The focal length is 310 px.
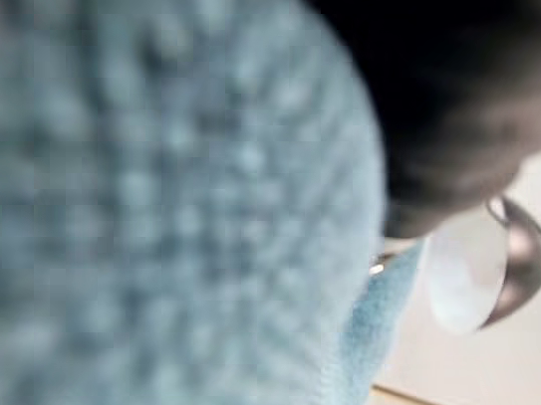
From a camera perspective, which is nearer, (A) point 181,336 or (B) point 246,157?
(A) point 181,336

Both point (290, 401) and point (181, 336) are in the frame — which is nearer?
point (181, 336)

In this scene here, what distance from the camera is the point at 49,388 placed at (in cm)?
4.3

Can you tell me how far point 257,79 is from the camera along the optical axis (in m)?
0.076

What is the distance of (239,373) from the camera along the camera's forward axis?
0.067 metres

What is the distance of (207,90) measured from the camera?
73mm

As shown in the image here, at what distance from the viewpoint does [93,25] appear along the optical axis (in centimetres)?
6.3

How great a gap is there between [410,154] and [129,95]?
59 mm

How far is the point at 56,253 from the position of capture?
0.211 ft

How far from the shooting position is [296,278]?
0.084m

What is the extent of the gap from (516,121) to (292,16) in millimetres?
56

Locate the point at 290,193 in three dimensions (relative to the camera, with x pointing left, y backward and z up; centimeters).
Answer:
(-0.5, -8.2, 0.2)

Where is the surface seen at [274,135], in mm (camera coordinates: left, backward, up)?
(-1, -79, 17)

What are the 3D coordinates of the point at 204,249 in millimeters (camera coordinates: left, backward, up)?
(15, -74, -11)

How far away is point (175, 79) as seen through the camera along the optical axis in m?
0.070

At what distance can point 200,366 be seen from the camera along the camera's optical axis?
60mm

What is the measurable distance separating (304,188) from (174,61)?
42mm

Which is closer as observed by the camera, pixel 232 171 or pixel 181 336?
pixel 181 336

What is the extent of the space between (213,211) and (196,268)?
1.4 centimetres

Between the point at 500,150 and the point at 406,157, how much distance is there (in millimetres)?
20

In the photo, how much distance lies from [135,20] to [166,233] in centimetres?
4.4
